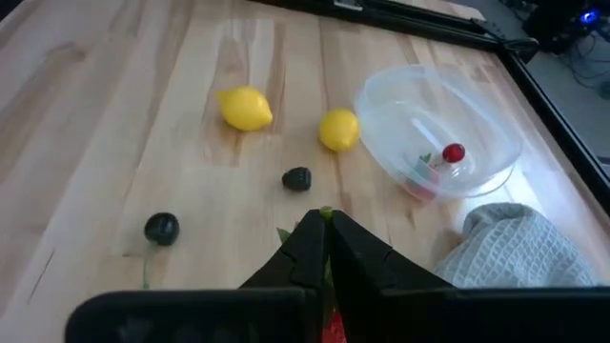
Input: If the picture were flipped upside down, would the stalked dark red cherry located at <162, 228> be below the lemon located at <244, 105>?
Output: no
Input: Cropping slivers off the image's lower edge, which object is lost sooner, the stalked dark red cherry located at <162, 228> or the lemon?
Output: the stalked dark red cherry
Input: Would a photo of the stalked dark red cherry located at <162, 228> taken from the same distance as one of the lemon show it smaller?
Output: yes
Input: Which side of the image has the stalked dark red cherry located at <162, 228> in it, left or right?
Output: left
